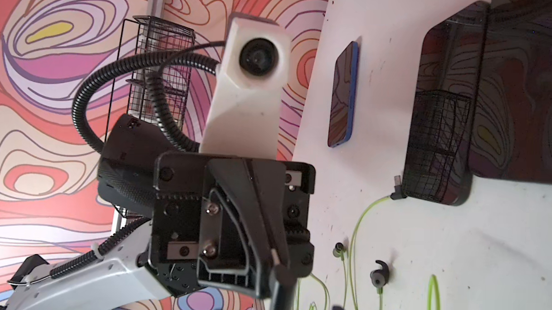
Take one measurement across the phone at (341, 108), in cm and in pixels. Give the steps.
Actual span ≈ 15.5 cm
Edge pixels: (339, 144), (347, 46)
Span in the image = √((347 - 339)² + (144 - 46)²) = 98 px
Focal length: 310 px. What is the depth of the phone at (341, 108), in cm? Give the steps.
Distance = focal length × actual span / span in the image = 310 × 15.5 / 98 = 49.0 cm
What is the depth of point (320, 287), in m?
0.437
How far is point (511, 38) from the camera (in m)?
0.210
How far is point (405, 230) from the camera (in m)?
0.286
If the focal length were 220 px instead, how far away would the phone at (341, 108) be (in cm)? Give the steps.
Distance = focal length × actual span / span in the image = 220 × 15.5 / 98 = 34.8 cm
